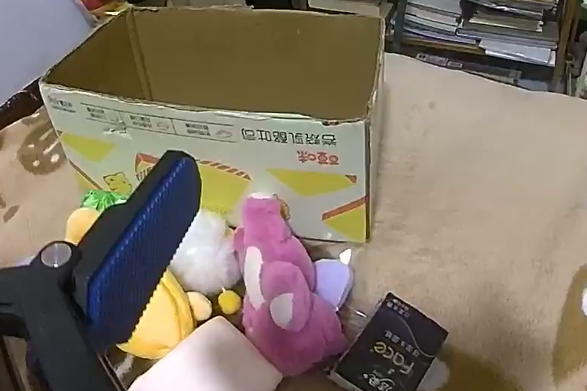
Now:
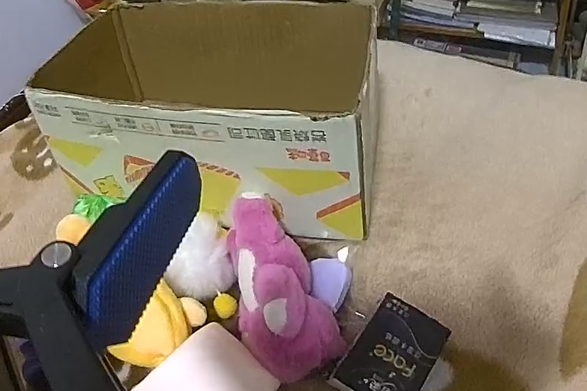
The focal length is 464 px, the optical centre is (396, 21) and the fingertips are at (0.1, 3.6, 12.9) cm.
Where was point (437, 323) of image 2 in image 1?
[436, 324]
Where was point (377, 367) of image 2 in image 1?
[377, 363]
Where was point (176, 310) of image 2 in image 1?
[183, 303]
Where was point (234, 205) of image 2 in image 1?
[243, 204]
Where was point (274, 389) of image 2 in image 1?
[276, 383]
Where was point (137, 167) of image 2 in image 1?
[147, 165]
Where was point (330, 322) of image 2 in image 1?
[332, 319]
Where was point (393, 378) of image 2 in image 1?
[391, 375]
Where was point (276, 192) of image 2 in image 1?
[284, 193]
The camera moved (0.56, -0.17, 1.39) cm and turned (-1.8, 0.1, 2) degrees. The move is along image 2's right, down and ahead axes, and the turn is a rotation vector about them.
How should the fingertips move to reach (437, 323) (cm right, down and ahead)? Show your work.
Same point in image 1: (436, 324)
Lens distortion: large, but it has little effect on this depth
Corrected for the turn = (436, 324) rotated by (1.8, -0.1, -2) degrees = (444, 302)
Parallax in y = 302 − 323 = -21 px
Pixels from centre = 302 − 21 = 281 px
Depth = (focal length × move down − pixels from centre × move ahead) / parallax = (464 × (-0.17) − 281 × 1.39) / (-21) = (-78.88 − 390.59) / (-21) = -469.47 / (-21) = 22.4 cm
Right of the camera ≈ 2.4 cm
Down from the camera ≈ 17.4 cm
Offset = (right, down, depth) − fingertips = (2.4, 17.4, 22.4) − (0.1, 3.6, 12.9) = (2.3, 13.8, 9.5) cm
Is that point where the fingertips would close? no
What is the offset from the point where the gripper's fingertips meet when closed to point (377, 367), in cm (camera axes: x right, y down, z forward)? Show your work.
Same point in image 1: (377, 363)
Lens distortion: large, but it has little effect on this depth
Corrected for the turn = (377, 363) rotated by (1.8, -0.1, -2) degrees = (388, 341)
Parallax in y = 341 − 367 = -26 px
Pixels from centre = 341 − 21 = 320 px
Depth = (focal length × move down − pixels from centre × move ahead) / parallax = (464 × (-0.17) − 320 × 1.39) / (-26) = (-78.88 − 444.8) / (-26) = -523.68 / (-26) = 20.1 cm
Right of the camera ≈ -1.0 cm
Down from the camera ≈ 18.9 cm
Offset = (right, down, depth) − fingertips = (-1.0, 18.9, 20.1) − (0.1, 3.6, 12.9) = (-1.1, 15.3, 7.2) cm
Is that point where the fingertips would close? no
